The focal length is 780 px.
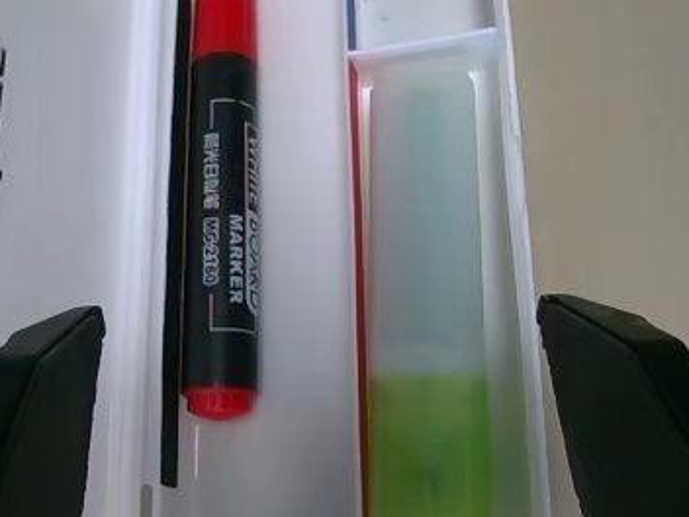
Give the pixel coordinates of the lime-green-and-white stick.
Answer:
(431, 316)

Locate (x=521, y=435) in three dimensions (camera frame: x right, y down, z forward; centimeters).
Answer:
(3.8, 3.9, 17.1)

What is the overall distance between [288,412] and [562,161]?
8.9 cm

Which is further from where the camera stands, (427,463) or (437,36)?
(437,36)

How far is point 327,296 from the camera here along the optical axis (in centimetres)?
18.7

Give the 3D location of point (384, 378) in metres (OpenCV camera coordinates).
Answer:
(0.009, 0.027, 0.173)

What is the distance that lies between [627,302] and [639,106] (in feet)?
0.159

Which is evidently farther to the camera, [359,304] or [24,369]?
[359,304]

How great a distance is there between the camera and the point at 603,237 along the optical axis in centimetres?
18.5

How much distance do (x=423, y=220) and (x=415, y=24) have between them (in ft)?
0.186

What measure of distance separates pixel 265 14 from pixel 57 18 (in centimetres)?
5.9

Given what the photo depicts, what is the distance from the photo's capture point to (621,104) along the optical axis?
195 mm

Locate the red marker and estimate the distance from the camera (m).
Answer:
[222, 200], 0.189 m

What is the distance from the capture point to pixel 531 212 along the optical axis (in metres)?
0.191

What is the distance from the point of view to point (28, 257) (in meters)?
0.164

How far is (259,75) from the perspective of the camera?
0.212 metres

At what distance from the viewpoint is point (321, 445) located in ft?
0.579

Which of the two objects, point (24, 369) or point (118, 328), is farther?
point (118, 328)

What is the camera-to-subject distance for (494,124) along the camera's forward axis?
0.639 ft
